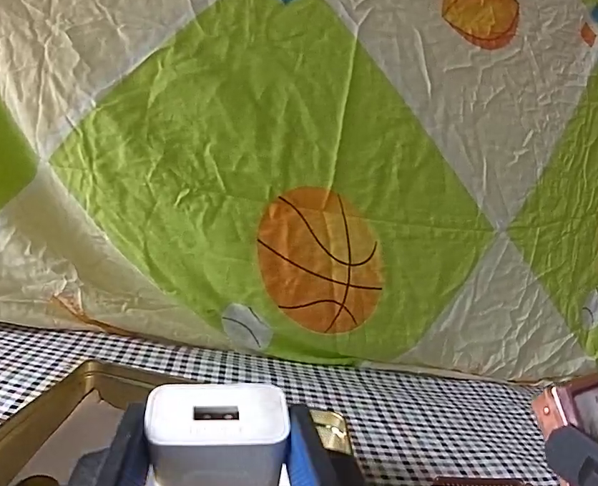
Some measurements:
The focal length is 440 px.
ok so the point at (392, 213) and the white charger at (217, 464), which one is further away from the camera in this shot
point at (392, 213)

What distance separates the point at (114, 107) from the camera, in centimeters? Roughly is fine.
41

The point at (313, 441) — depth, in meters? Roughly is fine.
0.10

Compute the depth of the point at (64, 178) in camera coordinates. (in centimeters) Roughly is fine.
42

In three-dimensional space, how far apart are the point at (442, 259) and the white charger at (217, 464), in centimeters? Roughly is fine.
46

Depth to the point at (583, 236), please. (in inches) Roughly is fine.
23

